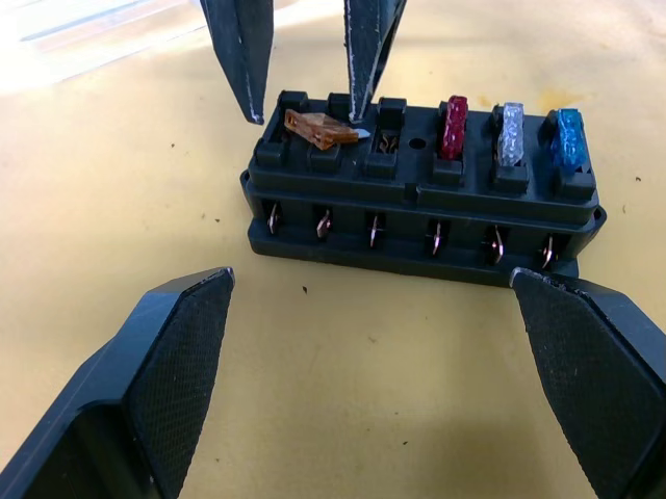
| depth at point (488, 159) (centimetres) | 11 |
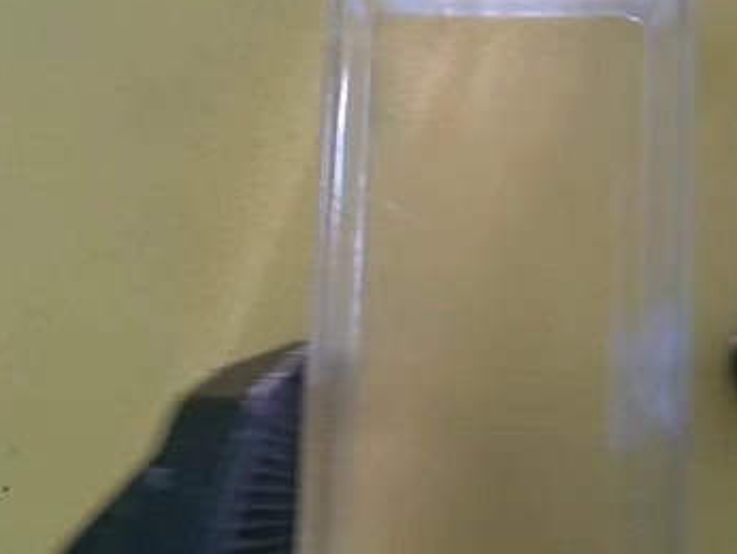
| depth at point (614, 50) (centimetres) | 10 |
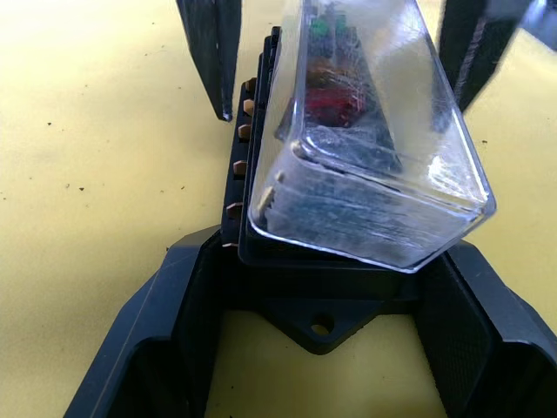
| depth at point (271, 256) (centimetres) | 7 |
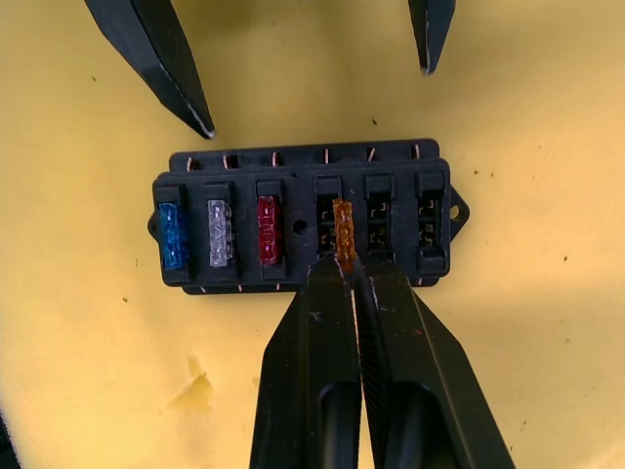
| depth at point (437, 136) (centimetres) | 13 |
